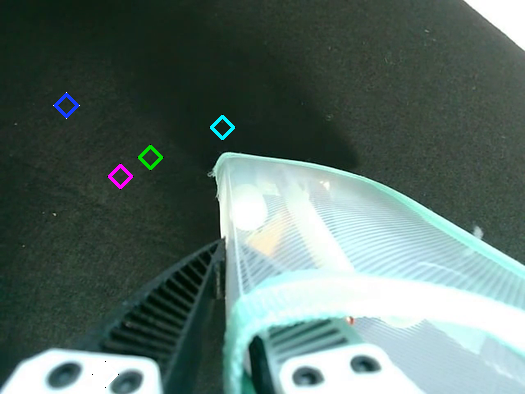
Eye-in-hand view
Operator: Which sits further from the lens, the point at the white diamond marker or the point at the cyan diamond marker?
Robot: the point at the cyan diamond marker
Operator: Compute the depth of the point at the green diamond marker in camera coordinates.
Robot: ~8.8in
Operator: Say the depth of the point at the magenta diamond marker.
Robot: ~8.8in
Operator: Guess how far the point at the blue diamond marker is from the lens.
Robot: ~8.3in
